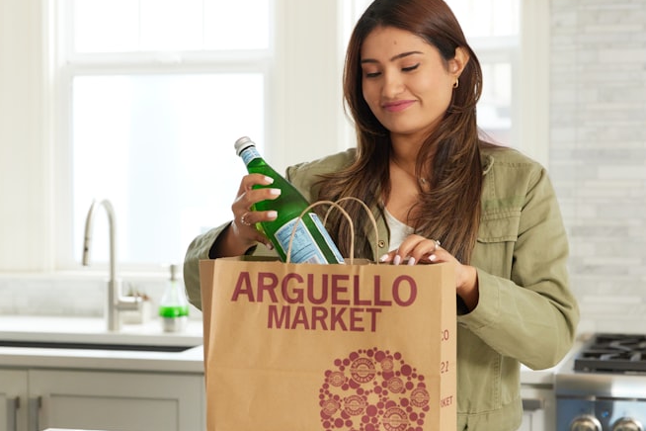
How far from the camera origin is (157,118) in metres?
3.82

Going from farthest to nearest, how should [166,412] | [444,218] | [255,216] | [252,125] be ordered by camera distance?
[252,125]
[166,412]
[444,218]
[255,216]

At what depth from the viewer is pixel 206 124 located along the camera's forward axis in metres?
3.79

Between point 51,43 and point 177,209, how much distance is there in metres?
0.71

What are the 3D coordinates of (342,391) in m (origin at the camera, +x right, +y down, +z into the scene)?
(0.02, 0.20, 1.24)

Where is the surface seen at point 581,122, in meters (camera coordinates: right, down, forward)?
(0.77, -0.28, 3.30)

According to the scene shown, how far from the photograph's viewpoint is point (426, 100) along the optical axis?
1.75 m

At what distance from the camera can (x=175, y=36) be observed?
378 cm

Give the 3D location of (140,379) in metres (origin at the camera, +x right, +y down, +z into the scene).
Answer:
(-0.47, 0.42, 2.84)

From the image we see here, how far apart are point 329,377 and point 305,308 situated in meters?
0.08

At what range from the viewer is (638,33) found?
10.7ft

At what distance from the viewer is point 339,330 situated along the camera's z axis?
1229mm

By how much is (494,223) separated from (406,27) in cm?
34

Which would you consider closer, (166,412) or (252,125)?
(166,412)

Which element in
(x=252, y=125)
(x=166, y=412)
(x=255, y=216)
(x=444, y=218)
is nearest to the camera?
(x=255, y=216)

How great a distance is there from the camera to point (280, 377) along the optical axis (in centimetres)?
125

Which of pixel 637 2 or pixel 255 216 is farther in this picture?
pixel 637 2

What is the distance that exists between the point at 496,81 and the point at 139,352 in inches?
56.4

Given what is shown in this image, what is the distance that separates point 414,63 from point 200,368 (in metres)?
1.30

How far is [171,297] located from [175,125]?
73cm

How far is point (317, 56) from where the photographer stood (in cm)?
354

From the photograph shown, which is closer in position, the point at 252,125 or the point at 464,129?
the point at 464,129

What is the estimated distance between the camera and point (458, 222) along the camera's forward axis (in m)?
1.76
